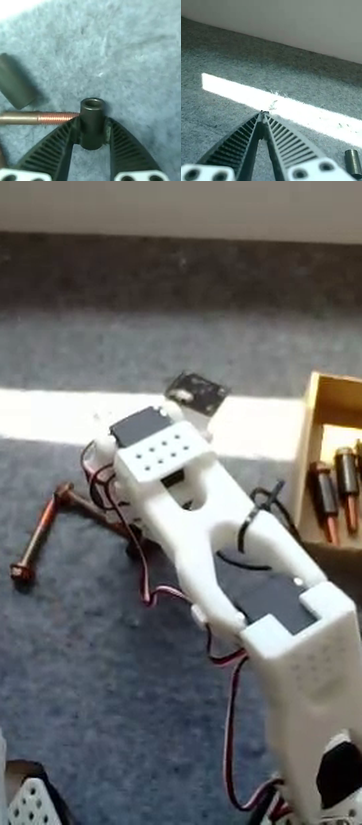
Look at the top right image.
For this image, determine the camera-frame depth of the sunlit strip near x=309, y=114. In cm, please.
29

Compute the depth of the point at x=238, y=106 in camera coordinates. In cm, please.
29

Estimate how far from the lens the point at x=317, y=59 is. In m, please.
0.42

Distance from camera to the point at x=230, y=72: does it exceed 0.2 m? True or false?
True.

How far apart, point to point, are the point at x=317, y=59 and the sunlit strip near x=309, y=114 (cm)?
18

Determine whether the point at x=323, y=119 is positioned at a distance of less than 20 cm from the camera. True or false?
False.

